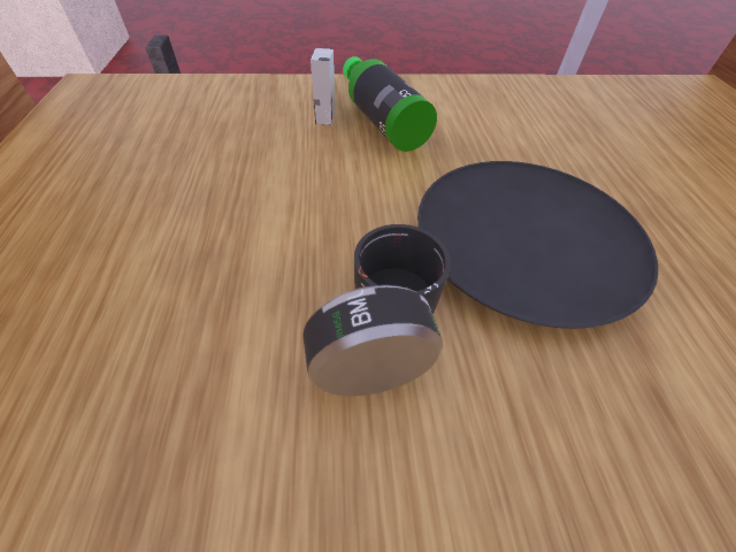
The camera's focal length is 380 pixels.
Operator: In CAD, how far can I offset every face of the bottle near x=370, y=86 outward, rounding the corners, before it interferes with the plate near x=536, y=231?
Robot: 0.069 m
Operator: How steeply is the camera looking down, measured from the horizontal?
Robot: 51°
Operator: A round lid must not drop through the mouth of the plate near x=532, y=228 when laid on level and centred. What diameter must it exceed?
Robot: 0.211 m
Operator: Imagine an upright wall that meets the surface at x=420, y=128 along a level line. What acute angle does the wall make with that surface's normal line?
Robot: 90°
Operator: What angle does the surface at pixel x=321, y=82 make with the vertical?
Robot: 0°
